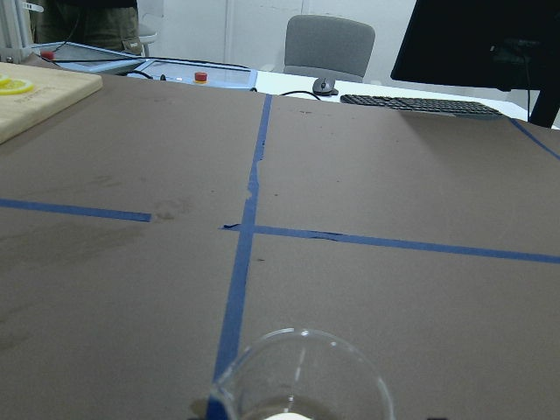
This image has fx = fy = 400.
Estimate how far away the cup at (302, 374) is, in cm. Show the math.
True span ≈ 7.7 cm
Edge pixels: (223, 374), (378, 374)
Span in pixels = 378 - 223 = 155 px
Distance from the camera = focal length * true span / span in pixels = 400 * 7.7 / 155 = 19.9 cm
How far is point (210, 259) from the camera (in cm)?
26.7
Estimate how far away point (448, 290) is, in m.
0.27
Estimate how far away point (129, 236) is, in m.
0.28
